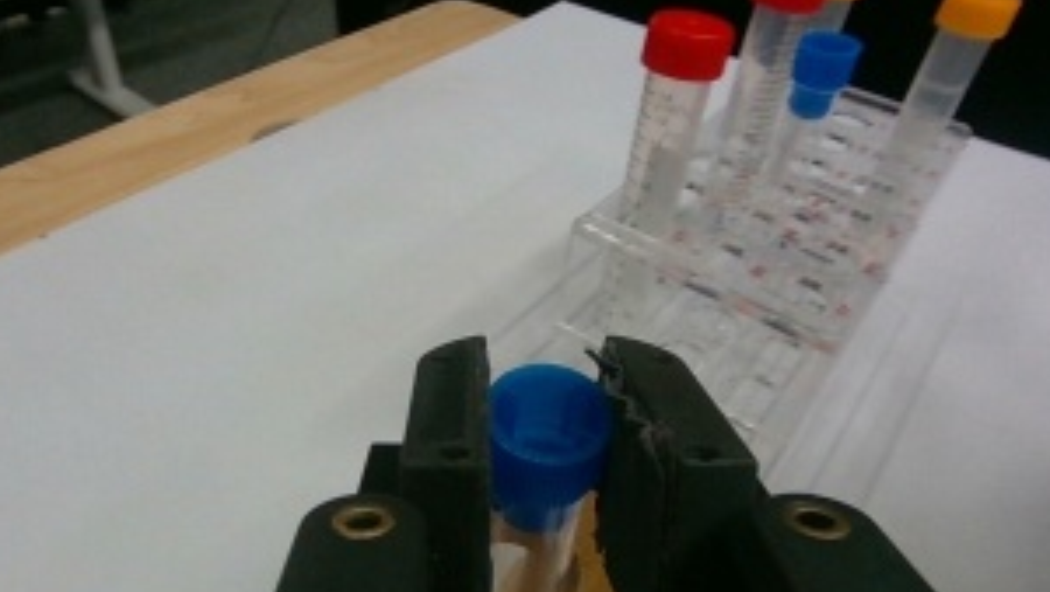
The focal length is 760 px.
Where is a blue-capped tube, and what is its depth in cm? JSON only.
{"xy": [547, 404], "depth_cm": 9.2}
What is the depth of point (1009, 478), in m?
0.26
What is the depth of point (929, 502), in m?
0.24
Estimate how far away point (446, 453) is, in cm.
7.5
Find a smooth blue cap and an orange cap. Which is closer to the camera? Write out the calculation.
Smooth blue cap: at (831, 50), depth ≈ 20.7 cm
Orange cap: at (974, 15), depth ≈ 23.9 cm
Comparison: 20.7 < 23.9
Closer to the camera: smooth blue cap
